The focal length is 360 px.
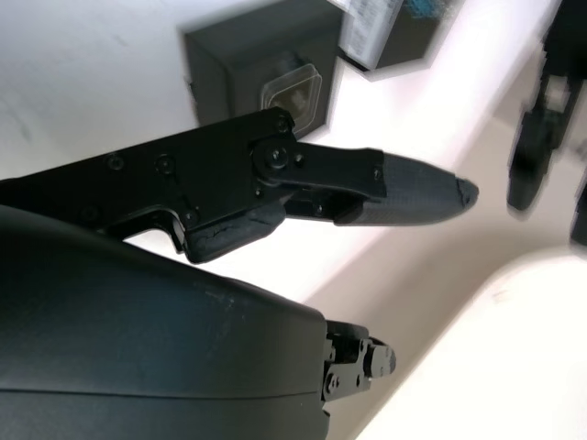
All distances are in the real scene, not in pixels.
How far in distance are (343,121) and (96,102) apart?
0.719ft

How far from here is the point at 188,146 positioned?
0.265ft

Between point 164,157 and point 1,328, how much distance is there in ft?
0.145

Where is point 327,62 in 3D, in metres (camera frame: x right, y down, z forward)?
(0.015, -0.092, 0.210)

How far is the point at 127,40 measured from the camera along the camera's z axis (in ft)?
0.534

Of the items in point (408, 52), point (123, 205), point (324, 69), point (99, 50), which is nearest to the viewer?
point (123, 205)

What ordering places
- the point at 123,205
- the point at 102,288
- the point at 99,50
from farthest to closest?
the point at 99,50
the point at 123,205
the point at 102,288

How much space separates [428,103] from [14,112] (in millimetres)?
433

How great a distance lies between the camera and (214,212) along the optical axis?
8.1 cm

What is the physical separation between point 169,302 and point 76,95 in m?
0.146

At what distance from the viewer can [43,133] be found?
0.160 meters

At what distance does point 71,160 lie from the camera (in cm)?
17.6

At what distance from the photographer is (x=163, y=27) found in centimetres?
17.0

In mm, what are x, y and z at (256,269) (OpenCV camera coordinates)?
(-52, 57, 418)

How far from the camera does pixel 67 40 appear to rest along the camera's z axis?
0.146m

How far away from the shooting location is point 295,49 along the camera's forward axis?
183mm

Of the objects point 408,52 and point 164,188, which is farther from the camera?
point 408,52

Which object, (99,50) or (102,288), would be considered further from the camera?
(99,50)

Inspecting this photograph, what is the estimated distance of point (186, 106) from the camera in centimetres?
20.4

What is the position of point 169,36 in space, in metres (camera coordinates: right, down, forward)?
(-0.065, -0.090, 0.175)

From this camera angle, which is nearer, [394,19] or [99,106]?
[99,106]

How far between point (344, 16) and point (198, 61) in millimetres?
84

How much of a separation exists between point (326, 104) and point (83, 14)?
0.456 feet
